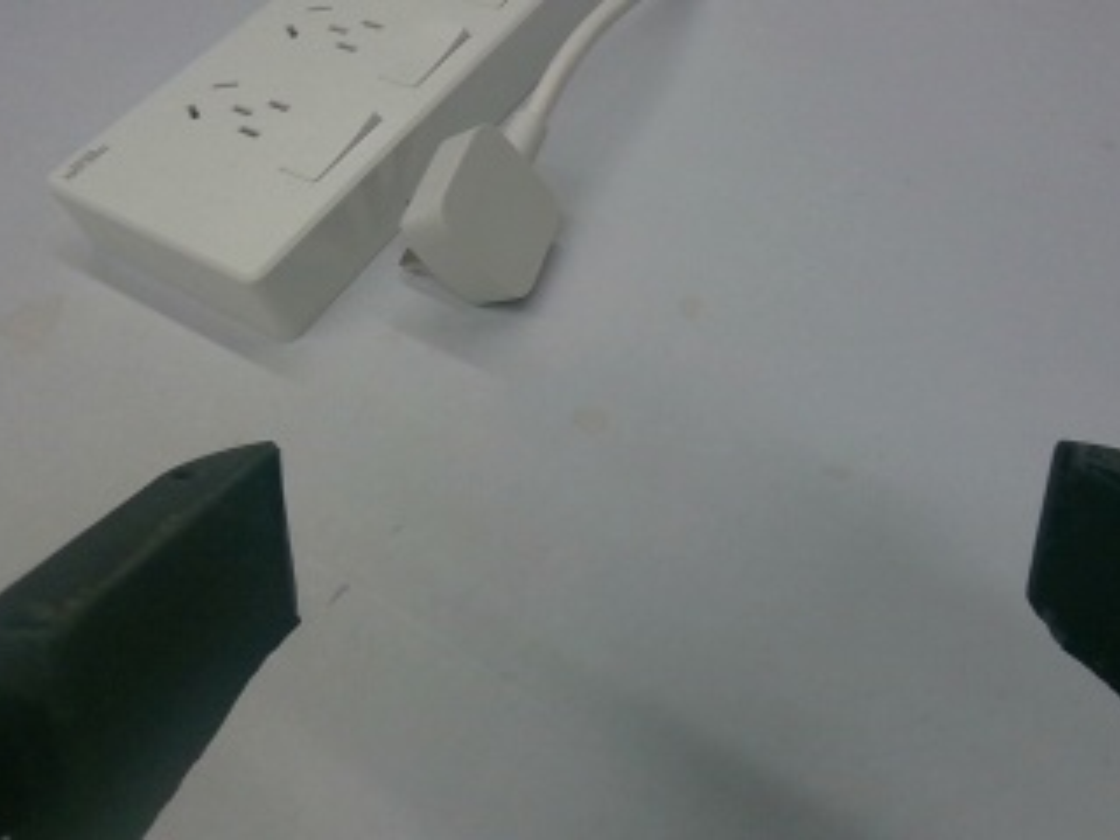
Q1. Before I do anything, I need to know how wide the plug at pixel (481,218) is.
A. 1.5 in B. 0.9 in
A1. A

